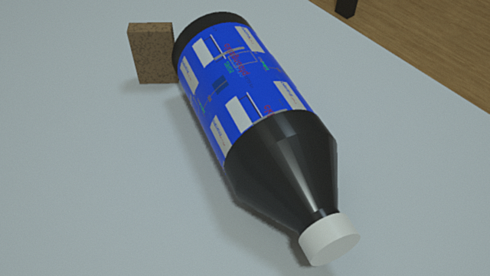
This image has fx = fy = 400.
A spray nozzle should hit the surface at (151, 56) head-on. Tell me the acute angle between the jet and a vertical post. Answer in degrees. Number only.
90
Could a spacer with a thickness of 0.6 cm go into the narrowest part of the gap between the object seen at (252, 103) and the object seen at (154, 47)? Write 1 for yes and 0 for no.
1
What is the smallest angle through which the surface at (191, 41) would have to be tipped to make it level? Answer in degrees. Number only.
39
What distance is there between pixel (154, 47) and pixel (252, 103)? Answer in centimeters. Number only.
12.0
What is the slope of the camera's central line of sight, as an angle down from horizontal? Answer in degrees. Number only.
50
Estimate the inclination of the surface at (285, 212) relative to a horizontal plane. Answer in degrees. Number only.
72
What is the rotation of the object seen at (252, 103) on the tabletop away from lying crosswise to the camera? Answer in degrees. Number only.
66
